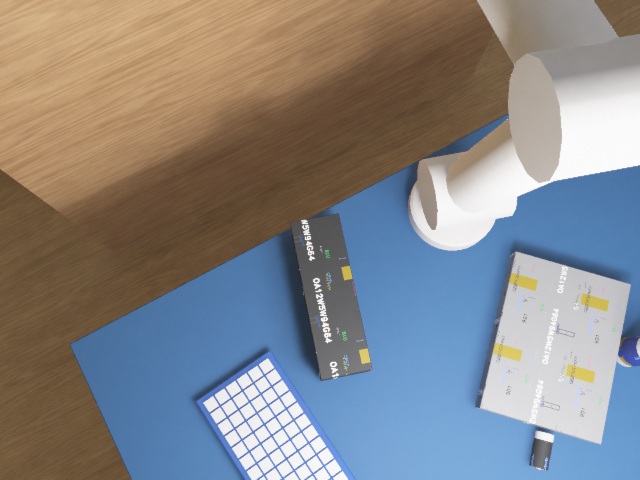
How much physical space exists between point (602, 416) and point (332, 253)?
44.6cm

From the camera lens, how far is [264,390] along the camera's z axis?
3.122ft

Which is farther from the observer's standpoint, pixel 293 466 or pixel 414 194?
pixel 414 194

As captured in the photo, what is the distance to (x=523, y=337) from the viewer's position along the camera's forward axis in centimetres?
95.5

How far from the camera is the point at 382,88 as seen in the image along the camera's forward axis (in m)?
1.714

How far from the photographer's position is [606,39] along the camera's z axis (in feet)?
1.648

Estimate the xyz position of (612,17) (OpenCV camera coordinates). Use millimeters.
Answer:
(914, -695, 2052)

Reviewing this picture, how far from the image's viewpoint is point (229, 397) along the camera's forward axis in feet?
3.103

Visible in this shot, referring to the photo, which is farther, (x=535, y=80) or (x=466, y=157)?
(x=466, y=157)

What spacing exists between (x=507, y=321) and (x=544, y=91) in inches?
21.15

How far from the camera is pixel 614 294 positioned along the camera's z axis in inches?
38.24

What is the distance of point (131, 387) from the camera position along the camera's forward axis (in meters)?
0.964

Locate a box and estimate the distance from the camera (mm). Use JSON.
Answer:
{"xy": [330, 297], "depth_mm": 924}

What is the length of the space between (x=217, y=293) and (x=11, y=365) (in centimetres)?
107.4

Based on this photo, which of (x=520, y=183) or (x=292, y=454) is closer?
(x=520, y=183)

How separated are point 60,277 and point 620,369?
4.798 ft

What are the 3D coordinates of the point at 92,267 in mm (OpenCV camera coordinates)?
(-641, 77, 1851)

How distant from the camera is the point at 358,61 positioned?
1.490 meters
